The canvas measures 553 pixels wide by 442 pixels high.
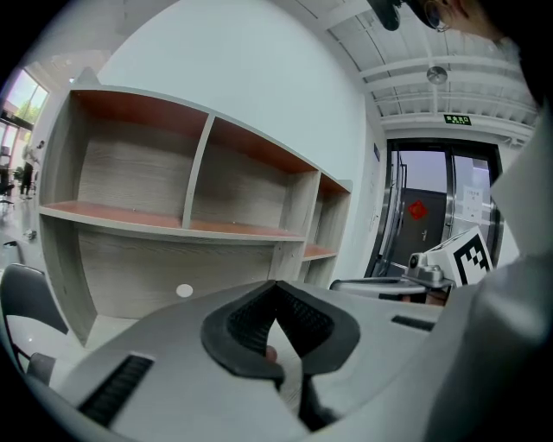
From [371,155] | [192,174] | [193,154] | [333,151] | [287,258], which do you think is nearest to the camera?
[192,174]

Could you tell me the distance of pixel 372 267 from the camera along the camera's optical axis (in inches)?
68.94

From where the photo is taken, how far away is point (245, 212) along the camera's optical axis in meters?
0.39

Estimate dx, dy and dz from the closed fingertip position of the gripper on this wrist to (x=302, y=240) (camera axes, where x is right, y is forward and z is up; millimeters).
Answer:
(74, 255, -10)

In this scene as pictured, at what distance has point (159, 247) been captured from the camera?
26.1 cm

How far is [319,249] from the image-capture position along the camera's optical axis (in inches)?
20.20

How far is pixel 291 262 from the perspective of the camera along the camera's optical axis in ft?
1.31

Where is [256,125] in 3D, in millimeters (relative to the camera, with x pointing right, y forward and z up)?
(-54, 343, 282)

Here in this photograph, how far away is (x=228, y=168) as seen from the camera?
0.34m

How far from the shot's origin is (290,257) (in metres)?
0.41

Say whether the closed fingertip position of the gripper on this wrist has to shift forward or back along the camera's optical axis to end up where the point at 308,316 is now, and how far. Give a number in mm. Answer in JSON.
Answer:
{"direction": "back", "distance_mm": 42}

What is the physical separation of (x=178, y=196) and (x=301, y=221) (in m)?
0.34

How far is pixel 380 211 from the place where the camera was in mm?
1625

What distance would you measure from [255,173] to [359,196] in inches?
35.19

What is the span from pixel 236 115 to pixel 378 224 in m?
2.14

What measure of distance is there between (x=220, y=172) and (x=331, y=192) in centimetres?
49.2

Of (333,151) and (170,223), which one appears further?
(333,151)

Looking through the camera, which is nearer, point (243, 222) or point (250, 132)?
point (250, 132)

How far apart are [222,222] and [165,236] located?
15.2 cm

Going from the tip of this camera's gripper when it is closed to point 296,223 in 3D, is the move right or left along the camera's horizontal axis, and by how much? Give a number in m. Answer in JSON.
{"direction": "right", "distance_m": 0.063}

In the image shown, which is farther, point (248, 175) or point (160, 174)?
point (248, 175)

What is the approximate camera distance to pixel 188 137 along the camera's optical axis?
25.7 centimetres

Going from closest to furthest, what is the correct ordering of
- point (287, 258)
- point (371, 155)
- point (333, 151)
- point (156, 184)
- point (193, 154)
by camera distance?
1. point (156, 184)
2. point (193, 154)
3. point (287, 258)
4. point (333, 151)
5. point (371, 155)

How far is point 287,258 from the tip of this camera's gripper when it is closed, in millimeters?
320

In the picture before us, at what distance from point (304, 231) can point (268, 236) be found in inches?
5.29

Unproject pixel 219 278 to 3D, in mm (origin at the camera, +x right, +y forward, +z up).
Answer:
(-174, 371, -189)

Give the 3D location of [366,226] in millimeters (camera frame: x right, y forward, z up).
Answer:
(1028, 1267, -90)
